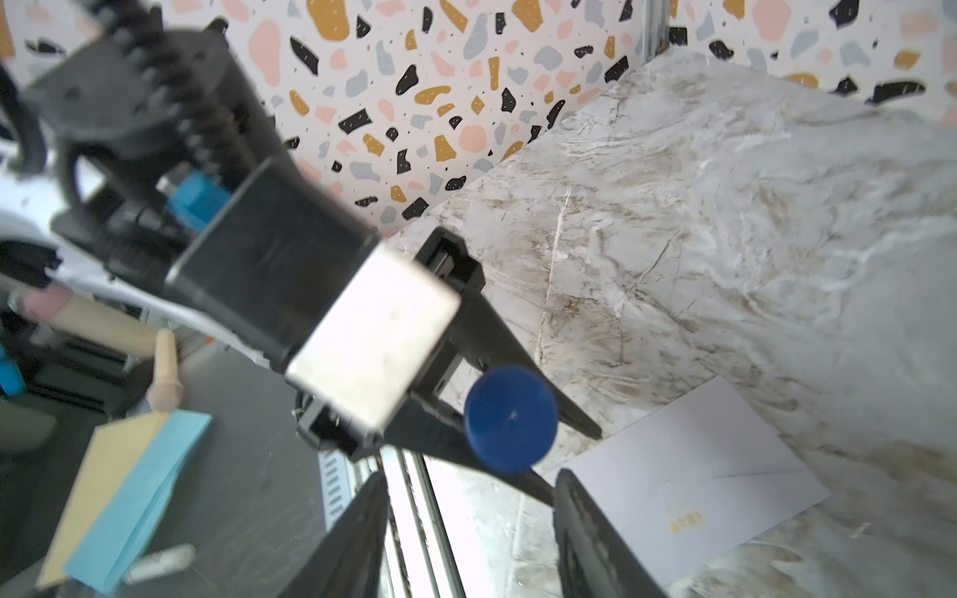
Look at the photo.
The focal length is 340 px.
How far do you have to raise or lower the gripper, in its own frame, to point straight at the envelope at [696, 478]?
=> Down 19 cm.
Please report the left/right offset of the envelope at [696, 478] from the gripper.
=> Right 21 cm.
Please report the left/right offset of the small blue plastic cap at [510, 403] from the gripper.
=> Right 1 cm.
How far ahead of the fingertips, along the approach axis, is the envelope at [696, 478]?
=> 14 cm.
